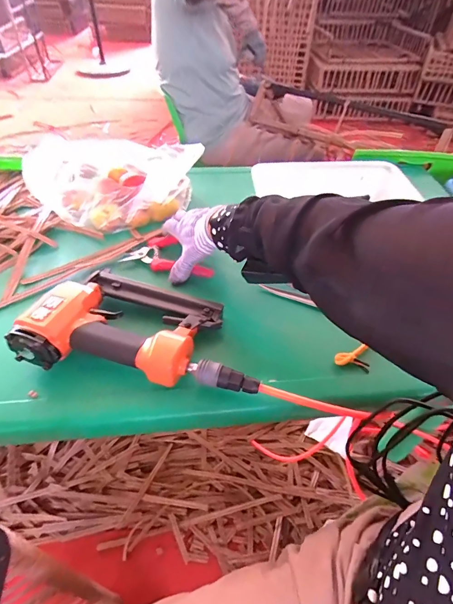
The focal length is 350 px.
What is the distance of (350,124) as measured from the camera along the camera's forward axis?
7.127ft

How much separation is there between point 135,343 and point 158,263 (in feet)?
0.577

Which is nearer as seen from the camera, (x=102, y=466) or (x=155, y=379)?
(x=155, y=379)

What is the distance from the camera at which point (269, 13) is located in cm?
212.2

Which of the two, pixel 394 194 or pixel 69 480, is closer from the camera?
pixel 394 194

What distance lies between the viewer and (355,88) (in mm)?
2164

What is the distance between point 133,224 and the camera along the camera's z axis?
62.7 centimetres

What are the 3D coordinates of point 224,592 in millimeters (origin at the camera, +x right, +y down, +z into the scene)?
(-2, 282, 326)

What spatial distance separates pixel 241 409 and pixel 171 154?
0.509 m

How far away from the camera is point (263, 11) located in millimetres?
2130

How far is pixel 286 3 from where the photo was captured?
2098 mm

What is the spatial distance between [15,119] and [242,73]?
190.2 centimetres

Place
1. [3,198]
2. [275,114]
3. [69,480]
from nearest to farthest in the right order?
[3,198] → [69,480] → [275,114]

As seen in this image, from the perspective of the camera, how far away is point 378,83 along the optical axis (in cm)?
203.2

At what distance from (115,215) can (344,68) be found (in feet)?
6.756

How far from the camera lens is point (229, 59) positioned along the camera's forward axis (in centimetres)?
119.1

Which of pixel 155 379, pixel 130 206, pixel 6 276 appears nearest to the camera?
pixel 155 379

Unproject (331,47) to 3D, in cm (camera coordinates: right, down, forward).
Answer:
(63.7, -152.4, 213.7)

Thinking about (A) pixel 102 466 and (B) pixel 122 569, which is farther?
(A) pixel 102 466

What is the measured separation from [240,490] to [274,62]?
2.506 m

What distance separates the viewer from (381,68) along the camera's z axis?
78.03 inches

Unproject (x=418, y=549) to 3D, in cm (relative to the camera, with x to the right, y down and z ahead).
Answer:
(11.5, 14.8, 19.8)

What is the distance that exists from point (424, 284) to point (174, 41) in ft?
3.869
